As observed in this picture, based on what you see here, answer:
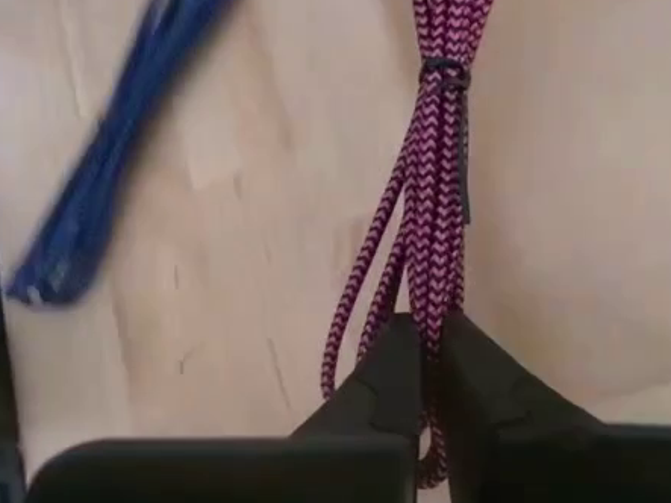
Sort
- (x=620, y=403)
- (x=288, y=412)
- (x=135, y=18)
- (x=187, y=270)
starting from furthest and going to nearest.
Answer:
1. (x=135, y=18)
2. (x=187, y=270)
3. (x=288, y=412)
4. (x=620, y=403)

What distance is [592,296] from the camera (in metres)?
0.142

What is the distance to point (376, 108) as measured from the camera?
0.174 meters

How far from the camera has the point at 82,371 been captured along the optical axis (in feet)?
0.669

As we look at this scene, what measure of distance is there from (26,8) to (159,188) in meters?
0.126

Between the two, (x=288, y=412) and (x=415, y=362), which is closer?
(x=415, y=362)

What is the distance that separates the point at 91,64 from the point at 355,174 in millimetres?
137

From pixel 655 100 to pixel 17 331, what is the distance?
257 mm

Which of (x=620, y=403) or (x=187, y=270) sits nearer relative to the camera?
(x=620, y=403)

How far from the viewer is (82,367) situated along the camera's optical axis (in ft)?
0.670

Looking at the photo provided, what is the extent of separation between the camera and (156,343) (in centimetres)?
19.4

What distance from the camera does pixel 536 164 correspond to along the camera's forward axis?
153 millimetres

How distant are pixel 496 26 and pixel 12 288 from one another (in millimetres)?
205

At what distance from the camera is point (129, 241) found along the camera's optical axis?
204mm

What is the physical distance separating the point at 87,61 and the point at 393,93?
0.143 metres

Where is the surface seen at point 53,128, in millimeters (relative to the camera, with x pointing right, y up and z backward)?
(-124, 55, -228)

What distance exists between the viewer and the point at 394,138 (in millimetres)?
170

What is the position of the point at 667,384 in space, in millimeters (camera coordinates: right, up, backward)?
(95, -38, -133)

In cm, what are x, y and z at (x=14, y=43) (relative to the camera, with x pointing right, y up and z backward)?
(-15.1, 9.9, -24.4)

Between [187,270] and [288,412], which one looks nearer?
[288,412]

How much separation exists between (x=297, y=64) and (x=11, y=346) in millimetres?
168

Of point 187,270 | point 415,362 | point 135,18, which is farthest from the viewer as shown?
point 135,18

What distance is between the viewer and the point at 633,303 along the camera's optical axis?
138mm
